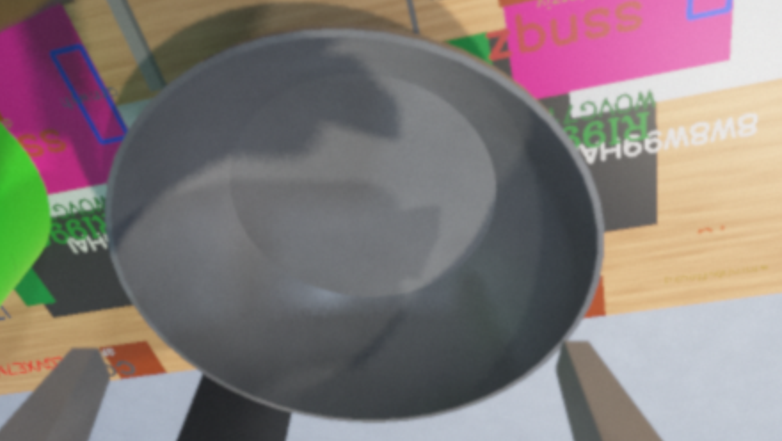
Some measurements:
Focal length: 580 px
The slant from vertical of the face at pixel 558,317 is 13 degrees.
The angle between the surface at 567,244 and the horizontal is 62 degrees.
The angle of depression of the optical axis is 54 degrees.
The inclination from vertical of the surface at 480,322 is 38 degrees.
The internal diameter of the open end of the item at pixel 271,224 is 0.133 m.
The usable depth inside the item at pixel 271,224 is 0.035 m.
